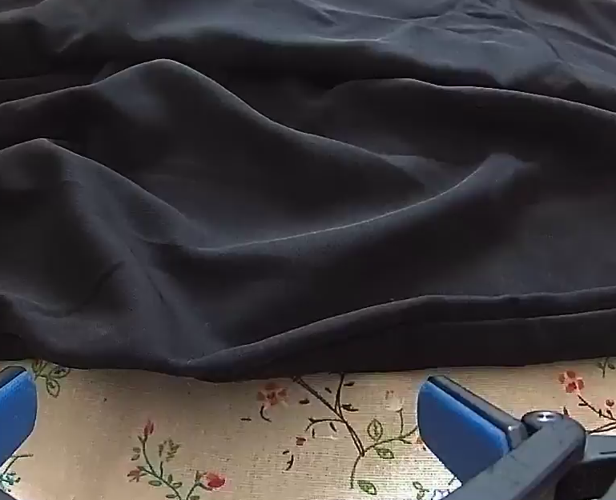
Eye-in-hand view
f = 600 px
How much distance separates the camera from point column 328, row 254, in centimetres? Roughly 23.7cm from the viewpoint.
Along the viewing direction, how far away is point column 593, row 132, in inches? 11.4in from the camera.
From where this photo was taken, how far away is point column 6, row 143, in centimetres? Close to 28.0cm.
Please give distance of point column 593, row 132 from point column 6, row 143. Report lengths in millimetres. About 311mm.
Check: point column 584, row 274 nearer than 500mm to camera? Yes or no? yes
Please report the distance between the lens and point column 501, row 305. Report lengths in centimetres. I'd say 21.8cm.
